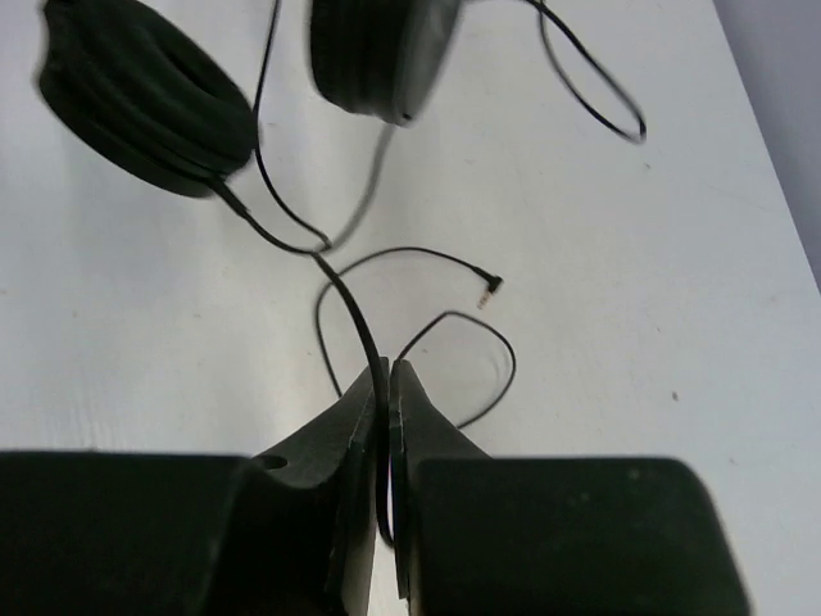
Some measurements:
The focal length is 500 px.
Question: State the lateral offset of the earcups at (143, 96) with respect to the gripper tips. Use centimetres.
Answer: 7.5 centimetres left

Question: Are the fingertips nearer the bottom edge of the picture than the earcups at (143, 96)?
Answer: yes

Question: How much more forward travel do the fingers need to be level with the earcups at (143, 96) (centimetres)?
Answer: 6.4 centimetres

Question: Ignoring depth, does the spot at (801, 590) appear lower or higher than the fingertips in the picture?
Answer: lower

